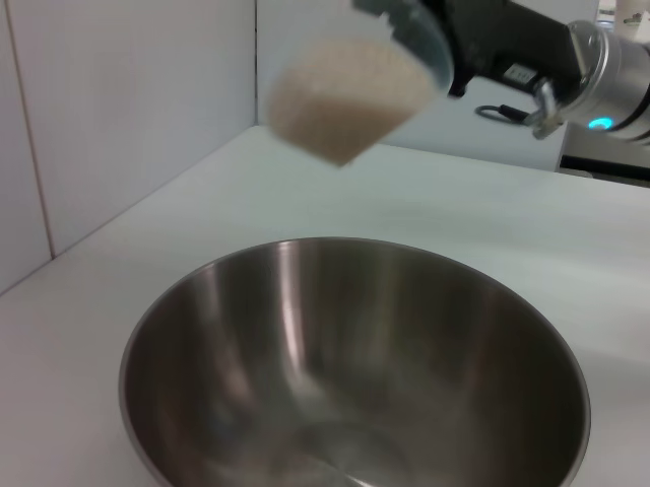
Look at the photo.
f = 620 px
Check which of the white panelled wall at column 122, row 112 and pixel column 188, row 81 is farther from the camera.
Pixel column 188, row 81.
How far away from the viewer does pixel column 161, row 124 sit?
About 64.0 centimetres.
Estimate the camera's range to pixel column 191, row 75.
About 67.4 centimetres.
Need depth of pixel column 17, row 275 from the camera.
About 49.3 centimetres.
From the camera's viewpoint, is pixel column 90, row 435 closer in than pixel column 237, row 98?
Yes.
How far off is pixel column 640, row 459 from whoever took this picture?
About 37.0 centimetres.
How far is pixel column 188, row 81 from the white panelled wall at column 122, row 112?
About 11.8 centimetres.
